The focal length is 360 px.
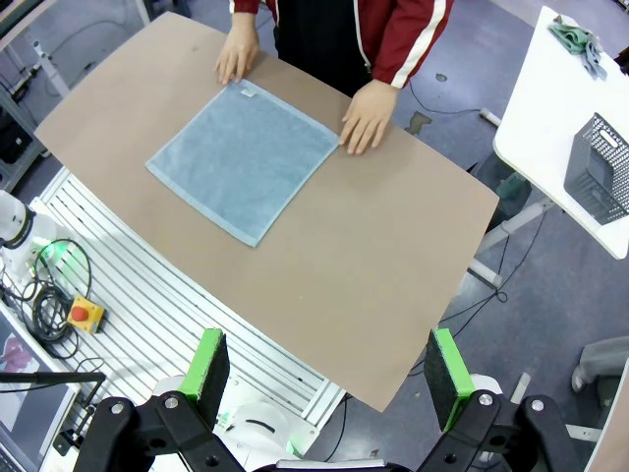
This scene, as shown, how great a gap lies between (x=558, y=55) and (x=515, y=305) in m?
1.250

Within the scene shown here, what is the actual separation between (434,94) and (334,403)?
76.97 inches

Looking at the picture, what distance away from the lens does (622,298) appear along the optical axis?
5.680ft

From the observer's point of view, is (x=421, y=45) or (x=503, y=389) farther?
(x=503, y=389)

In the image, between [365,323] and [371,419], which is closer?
[365,323]

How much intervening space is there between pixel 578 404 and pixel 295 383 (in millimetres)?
1838

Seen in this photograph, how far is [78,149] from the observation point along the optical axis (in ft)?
2.552

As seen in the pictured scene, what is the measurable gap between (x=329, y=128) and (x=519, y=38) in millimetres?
2770

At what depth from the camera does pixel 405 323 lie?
71.8 centimetres

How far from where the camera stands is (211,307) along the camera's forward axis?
0.828 metres

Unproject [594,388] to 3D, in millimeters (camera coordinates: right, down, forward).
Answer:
(1679, 872, 1546)

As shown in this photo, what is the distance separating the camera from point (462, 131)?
197.0 centimetres

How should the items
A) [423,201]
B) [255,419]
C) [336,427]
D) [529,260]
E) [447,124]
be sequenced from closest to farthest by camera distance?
[255,419]
[423,201]
[336,427]
[529,260]
[447,124]

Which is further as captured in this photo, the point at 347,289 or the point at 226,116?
the point at 226,116

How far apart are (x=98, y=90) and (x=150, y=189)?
0.418m

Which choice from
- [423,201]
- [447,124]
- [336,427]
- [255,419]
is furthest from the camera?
[447,124]

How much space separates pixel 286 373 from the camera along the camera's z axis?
0.798 meters

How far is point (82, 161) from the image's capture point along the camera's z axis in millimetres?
768

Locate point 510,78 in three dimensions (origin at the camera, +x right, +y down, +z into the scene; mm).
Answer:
(1453, -1244, 2182)

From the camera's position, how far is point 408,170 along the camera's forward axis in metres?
0.827

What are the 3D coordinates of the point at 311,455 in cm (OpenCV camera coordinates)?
(-2.4, 94.8, 140.7)

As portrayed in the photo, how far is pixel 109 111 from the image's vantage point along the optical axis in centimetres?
81.9

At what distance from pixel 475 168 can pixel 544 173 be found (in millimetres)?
683
